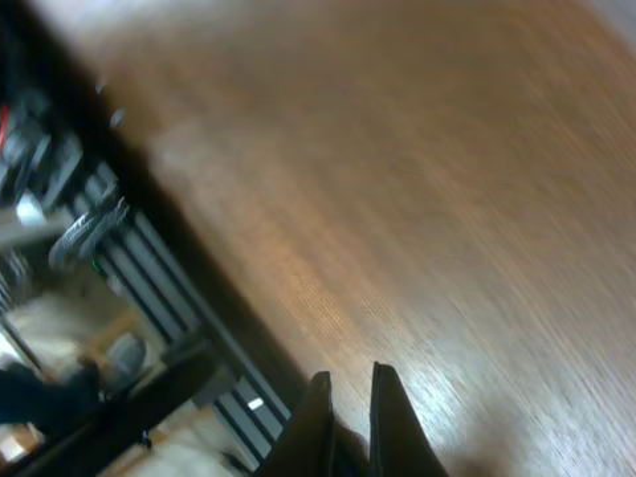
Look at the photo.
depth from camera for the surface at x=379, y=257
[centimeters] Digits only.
23.1

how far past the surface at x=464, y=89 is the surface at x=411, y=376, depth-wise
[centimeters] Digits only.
5.3

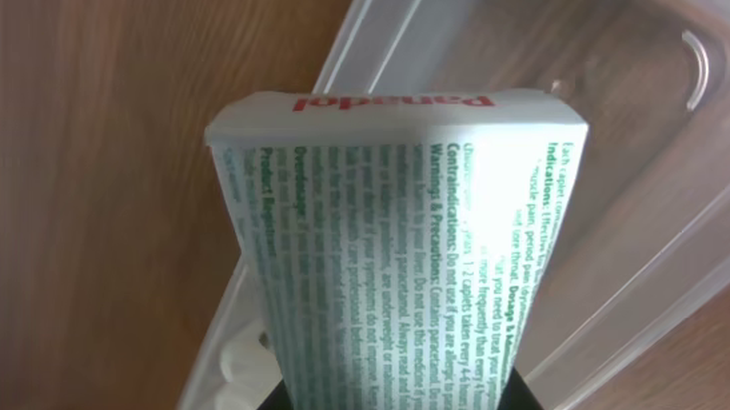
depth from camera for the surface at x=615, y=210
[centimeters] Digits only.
21.2

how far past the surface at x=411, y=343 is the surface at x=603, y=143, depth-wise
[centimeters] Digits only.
13.9

